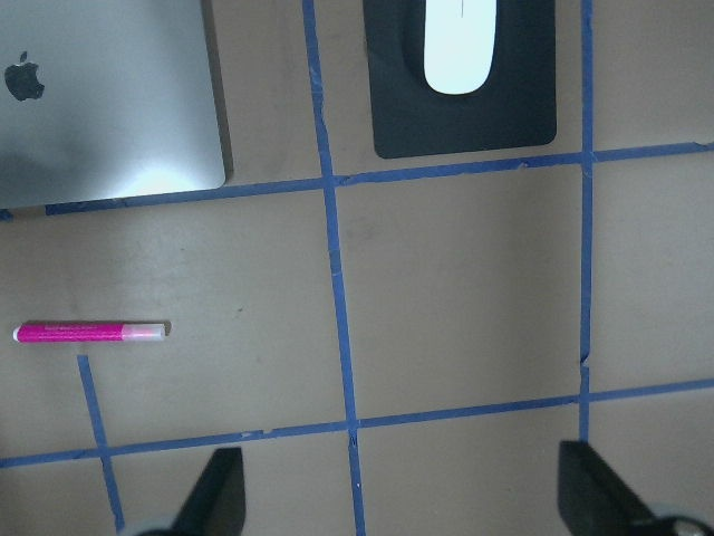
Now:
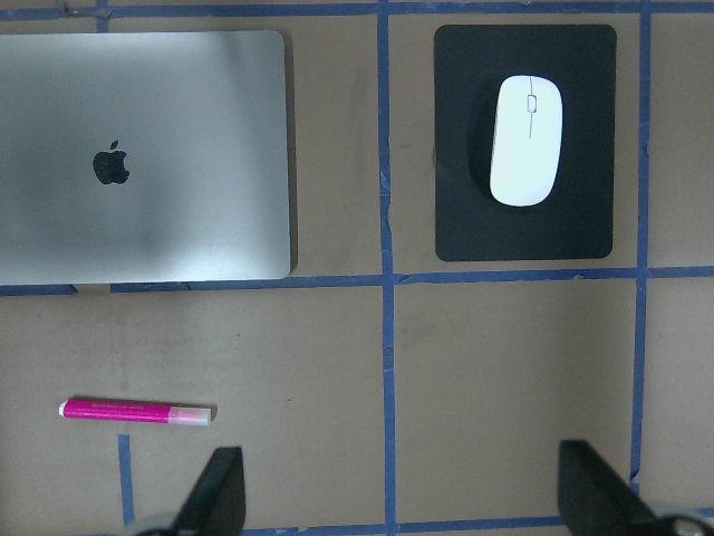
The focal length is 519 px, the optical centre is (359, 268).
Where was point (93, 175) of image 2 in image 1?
[7, 92]
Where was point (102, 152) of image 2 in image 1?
[12, 65]
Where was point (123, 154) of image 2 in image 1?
[34, 66]
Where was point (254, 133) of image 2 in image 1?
[171, 33]
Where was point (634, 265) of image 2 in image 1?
[579, 149]
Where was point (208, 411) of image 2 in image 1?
[161, 326]
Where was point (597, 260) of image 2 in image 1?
[541, 147]
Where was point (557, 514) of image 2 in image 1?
[511, 399]
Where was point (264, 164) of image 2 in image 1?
[186, 67]
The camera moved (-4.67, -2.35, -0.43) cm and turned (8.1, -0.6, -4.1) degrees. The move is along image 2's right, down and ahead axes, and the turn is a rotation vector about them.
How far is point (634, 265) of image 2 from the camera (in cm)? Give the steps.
Same point in image 1: (579, 149)
Lens distortion: small
Corrected for the turn = (579, 149) rotated by (-8.1, 0.6, 4.1) degrees = (586, 240)
Parallax in x = 586 − 634 = -48 px
Pixels from centre = 586 − 359 = 227 px
Depth = (focal length × move right − pixels from centre × move ahead) / parallax = (519 × (-4.67) − 227 × (-0.43)) / (-48) = (-2423.73 − (-97.61)) / (-48) = -2326.12 / (-48) = 48.5 cm
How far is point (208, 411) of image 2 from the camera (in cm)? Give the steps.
Same point in image 1: (161, 326)
Lens distortion: small
Corrected for the turn = (161, 326) rotated by (-8.1, 0.6, 4.1) degrees = (156, 387)
Parallax in x = 156 − 208 = -52 px
Pixels from centre = 156 − 359 = -203 px
Depth = (focal length × move right − pixels from centre × move ahead) / parallax = (519 × (-4.67) − (-203) × (-0.43)) / (-52) = (-2423.73 − 87.29) / (-52) = -2511.02 / (-52) = 48.3 cm
